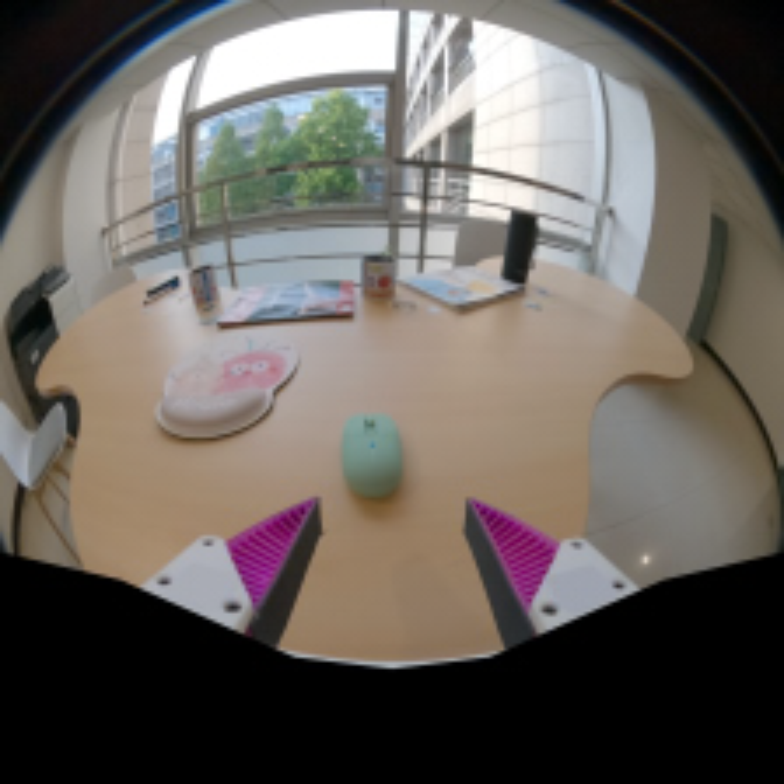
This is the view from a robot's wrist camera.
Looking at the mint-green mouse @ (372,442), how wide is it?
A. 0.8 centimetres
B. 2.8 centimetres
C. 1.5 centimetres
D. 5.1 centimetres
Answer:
D. 5.1 centimetres
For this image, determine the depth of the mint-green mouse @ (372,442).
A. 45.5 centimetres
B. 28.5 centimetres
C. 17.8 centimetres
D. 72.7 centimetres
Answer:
B. 28.5 centimetres
